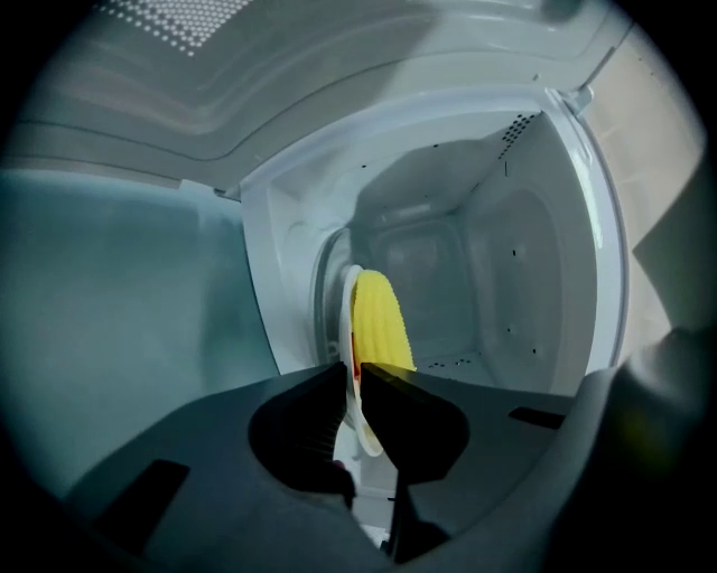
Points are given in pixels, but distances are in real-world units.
[request] What distance is there between point (271, 329) and point (225, 369)? Tell me briefly.
[reply] Around 4.1 centimeters.
[request] Find the distance between point (308, 243) and point (224, 174). Tell me briefly.
[reply] Looks like 7.0 centimeters.
[request] Find the depth of point (271, 329). Tell me briefly.
[reply] About 9.9 centimeters from the camera.
[request] How much extra distance from the camera does point (308, 243) have compared with point (263, 257)? Answer in a sentence.
[reply] I'd say 2.5 centimeters.
[request] What's the range from the camera to point (232, 299)? Answer in a sentence.
[reply] That's 10.0 centimeters.
[request] Less than 16 centimeters between the lens and point (224, 174)?
[reply] yes
[request] Give the depth of point (285, 311) relative to the camera. Tell me briefly.
[reply] 9.8 centimeters or so.
[request] Distance between point (263, 257) and point (232, 299) please
Tell me briefly.
[reply] Around 3.9 centimeters.
